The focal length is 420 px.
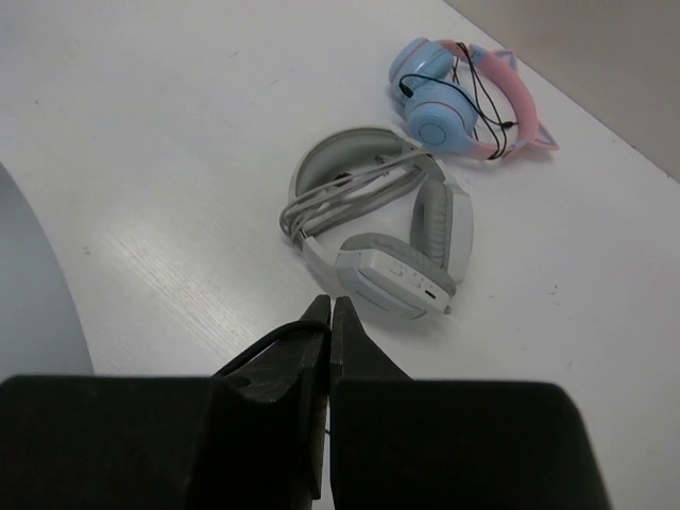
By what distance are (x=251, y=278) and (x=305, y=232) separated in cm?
7.7

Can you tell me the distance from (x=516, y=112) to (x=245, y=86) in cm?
37.0

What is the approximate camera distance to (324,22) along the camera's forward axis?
22.80 inches

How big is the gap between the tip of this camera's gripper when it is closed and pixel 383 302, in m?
0.244

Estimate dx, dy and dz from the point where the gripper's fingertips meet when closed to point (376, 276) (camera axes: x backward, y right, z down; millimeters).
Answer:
(-222, 30, 3)

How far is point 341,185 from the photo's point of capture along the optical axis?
1.566 feet

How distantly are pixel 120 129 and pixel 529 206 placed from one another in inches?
19.85

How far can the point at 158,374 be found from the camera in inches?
15.31

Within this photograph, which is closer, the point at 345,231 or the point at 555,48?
the point at 345,231

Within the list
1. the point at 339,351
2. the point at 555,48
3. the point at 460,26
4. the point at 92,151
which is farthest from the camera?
the point at 460,26

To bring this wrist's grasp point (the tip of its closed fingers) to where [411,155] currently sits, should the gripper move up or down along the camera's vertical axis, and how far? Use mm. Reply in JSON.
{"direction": "up", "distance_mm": 124}

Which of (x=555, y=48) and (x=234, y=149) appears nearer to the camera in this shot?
(x=234, y=149)

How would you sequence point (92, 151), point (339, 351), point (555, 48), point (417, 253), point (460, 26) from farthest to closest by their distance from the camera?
point (460, 26) > point (555, 48) > point (92, 151) > point (417, 253) > point (339, 351)

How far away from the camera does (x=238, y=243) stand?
447mm

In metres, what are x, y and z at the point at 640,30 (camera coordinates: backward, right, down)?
(-0.509, 0.359, -0.273)

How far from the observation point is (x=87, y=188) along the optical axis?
0.435m

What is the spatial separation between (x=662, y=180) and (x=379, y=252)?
0.503 metres

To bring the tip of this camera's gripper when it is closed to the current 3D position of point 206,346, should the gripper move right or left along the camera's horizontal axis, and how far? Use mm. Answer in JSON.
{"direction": "left", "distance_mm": 133}

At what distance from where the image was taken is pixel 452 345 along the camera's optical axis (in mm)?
455

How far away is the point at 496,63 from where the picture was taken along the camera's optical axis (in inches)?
22.80

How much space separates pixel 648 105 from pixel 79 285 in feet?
2.388

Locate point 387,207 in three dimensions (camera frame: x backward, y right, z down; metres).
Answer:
(-0.498, 0.045, -0.053)

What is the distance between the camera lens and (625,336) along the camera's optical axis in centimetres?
50.3

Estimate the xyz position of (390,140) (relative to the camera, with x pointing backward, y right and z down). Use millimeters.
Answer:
(-487, 48, -130)

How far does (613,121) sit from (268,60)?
50.3cm

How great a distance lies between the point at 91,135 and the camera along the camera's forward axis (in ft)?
1.495

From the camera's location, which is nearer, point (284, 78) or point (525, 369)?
point (525, 369)
